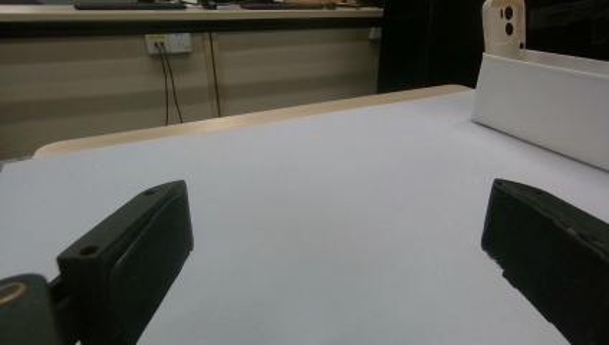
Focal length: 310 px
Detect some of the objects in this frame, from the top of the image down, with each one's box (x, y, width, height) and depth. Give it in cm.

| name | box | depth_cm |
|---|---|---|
| white power outlet | [145, 33, 46, 22] | 124.4 |
| white box | [473, 50, 136, 120] | 34.7 |

